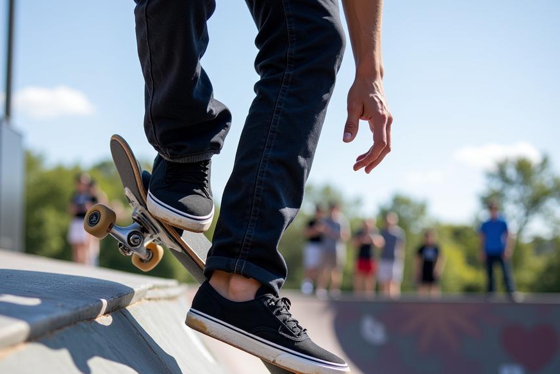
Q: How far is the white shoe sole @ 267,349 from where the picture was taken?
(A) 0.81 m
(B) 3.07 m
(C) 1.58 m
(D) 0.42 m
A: (C) 1.58 m
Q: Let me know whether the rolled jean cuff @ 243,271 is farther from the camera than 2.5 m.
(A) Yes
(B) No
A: (B) No
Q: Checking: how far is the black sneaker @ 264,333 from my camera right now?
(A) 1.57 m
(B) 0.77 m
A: (A) 1.57 m
